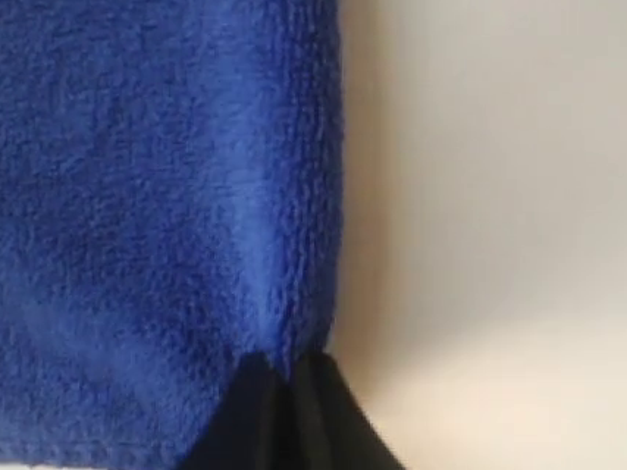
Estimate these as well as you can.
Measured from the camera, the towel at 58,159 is 0.13 meters away.
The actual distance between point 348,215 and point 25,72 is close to 0.06 meters.
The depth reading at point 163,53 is 0.12 meters.
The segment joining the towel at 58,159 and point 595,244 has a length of 0.09 meters.
